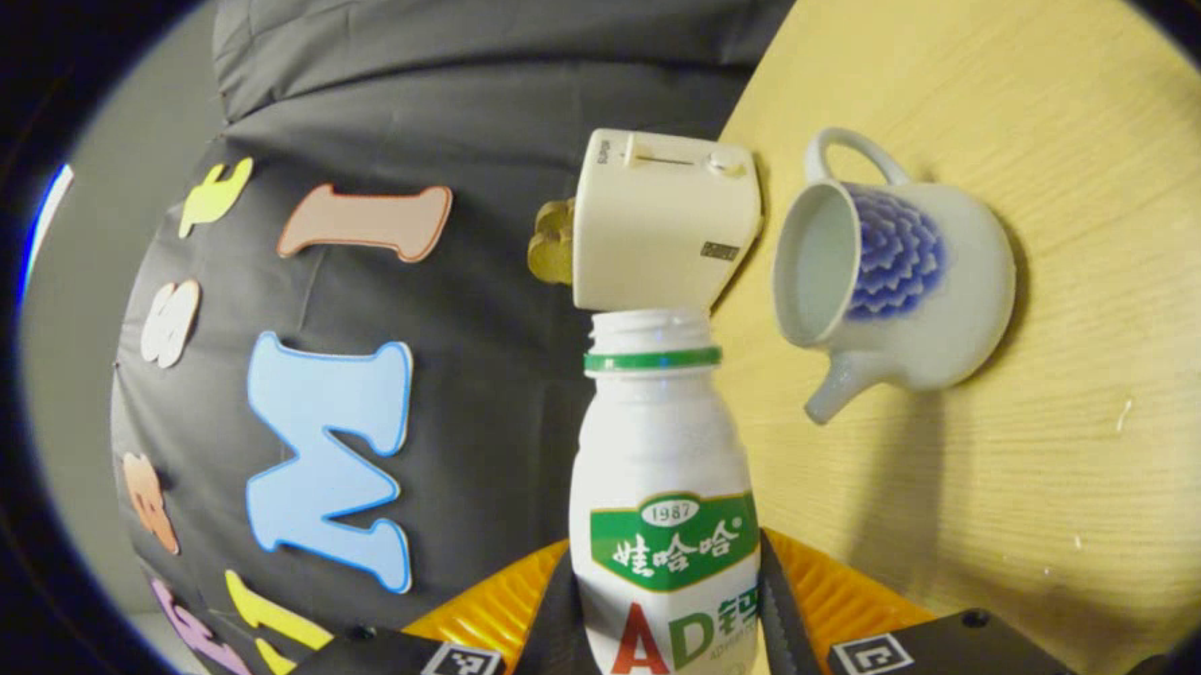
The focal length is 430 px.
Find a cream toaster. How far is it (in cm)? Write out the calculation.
Position in the image: (663, 221)
Opposite edges: (572, 218), (759, 231)
Size in pixels = √((759 − 572)² + (231 − 218)²) = 187 px
Physical size ≈ 16.2 cm
Depth = focal length × physical size ÷ size in pixels = 430 × 16.2 ÷ 187 = 37.3 cm
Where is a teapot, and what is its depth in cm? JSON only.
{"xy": [913, 295], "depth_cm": 10.3}
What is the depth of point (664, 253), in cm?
38.7
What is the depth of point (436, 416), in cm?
49.6
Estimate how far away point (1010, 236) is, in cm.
10.5
